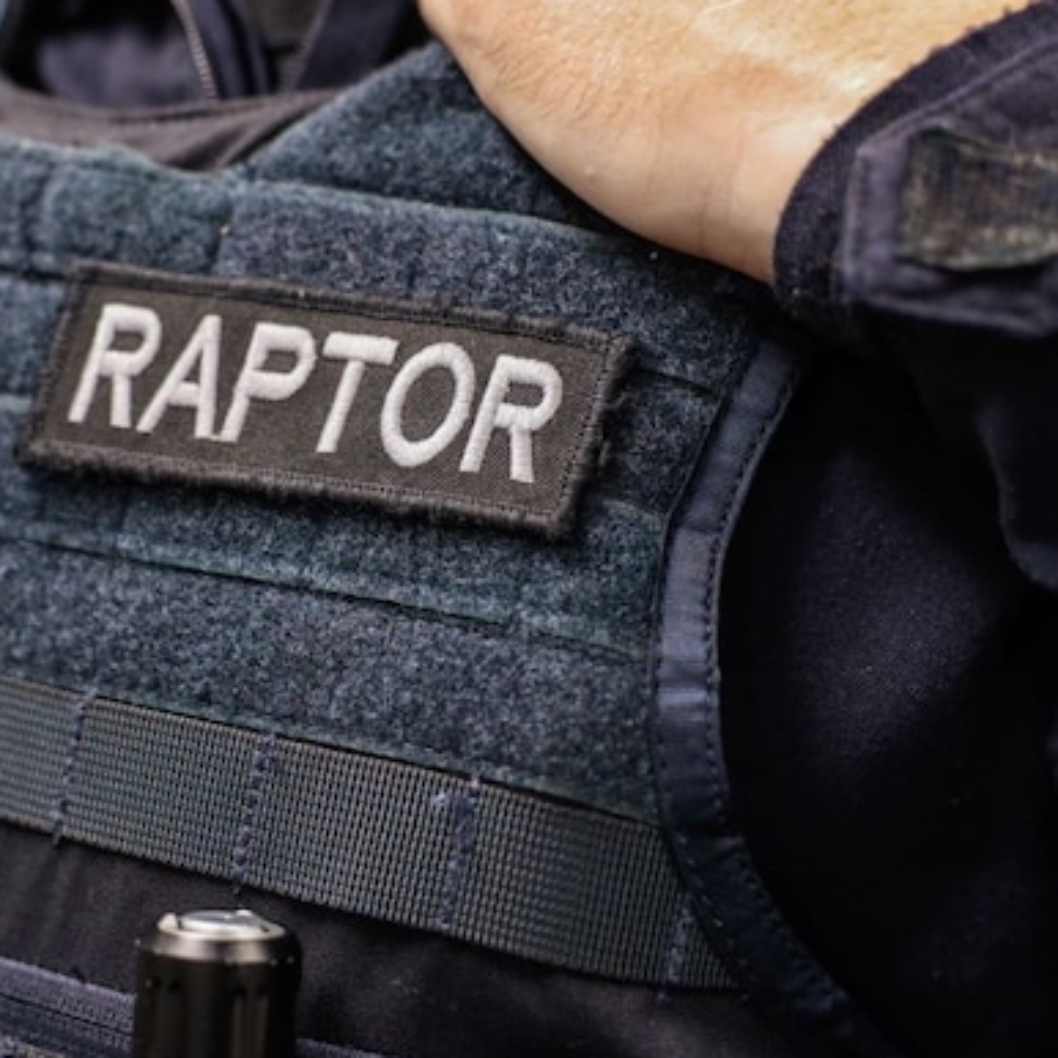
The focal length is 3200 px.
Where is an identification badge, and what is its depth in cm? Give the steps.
Pixel: (327, 398)
Edge pixels: (47, 365), (601, 426)
Apparent size = sqrt((601 - 47)^2 + (426 - 365)^2) = 557 px
Physical size: about 12.0 cm
Depth = focal length * physical size / apparent size = 3200 * 12.0 / 557 = 68.9 cm
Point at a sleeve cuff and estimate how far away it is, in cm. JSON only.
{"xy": [1029, 176], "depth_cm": 61.0}
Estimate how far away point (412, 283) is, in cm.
68.9
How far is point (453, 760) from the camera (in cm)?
66.7
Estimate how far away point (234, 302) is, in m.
0.71
